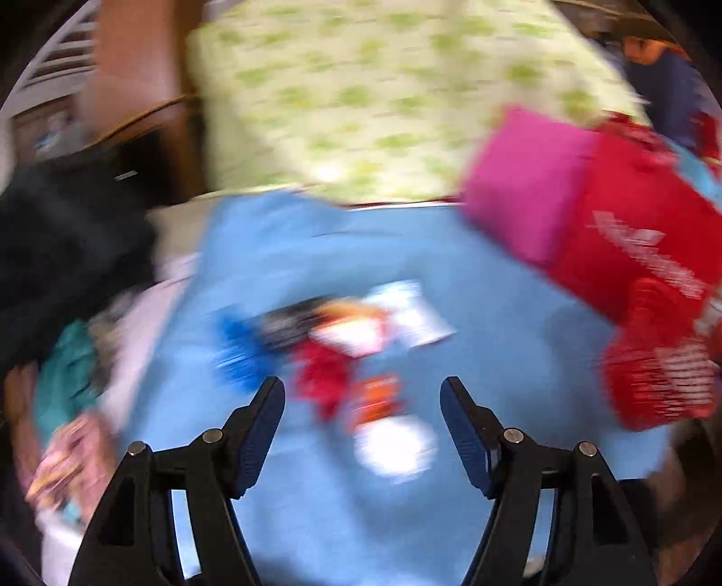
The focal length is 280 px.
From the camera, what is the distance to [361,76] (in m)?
0.701

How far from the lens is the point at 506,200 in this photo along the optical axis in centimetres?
50.6

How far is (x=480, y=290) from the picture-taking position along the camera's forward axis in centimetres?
44.8

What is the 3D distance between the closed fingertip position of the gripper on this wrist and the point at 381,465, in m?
0.183

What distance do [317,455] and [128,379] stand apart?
353mm

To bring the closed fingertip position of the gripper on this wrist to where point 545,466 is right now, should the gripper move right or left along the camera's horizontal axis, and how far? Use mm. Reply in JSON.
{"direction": "right", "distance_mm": 55}

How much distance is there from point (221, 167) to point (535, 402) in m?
1.155

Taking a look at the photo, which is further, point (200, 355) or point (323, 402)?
point (200, 355)

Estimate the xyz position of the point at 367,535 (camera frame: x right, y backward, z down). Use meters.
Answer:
(0.006, -0.200, 0.217)

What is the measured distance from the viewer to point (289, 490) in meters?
0.239

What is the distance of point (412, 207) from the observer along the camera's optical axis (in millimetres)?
762

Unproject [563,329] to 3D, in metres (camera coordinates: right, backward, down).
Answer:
(0.341, -0.375, 0.034)

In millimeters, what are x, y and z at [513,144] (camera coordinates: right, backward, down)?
(360, -493, -389)

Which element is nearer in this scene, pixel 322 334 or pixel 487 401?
pixel 487 401

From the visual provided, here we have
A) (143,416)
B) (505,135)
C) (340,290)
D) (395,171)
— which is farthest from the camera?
(395,171)

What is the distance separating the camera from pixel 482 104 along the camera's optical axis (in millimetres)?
611

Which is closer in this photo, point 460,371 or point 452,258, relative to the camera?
point 460,371

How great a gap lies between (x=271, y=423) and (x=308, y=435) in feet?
0.705

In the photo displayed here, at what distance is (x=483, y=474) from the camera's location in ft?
0.214

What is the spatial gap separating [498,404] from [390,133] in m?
0.890

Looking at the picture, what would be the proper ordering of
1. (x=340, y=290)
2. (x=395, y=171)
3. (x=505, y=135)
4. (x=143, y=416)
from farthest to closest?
1. (x=395, y=171)
2. (x=505, y=135)
3. (x=340, y=290)
4. (x=143, y=416)

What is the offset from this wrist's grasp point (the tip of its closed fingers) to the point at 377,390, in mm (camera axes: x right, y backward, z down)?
(20, -184, 60)

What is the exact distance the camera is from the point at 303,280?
498mm

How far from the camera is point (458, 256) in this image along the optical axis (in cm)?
52.9

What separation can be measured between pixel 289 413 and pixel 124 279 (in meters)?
0.490

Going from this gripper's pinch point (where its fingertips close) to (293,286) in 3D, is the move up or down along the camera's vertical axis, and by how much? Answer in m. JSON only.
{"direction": "up", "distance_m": 0.077}

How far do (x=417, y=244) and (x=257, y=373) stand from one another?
1.357 feet
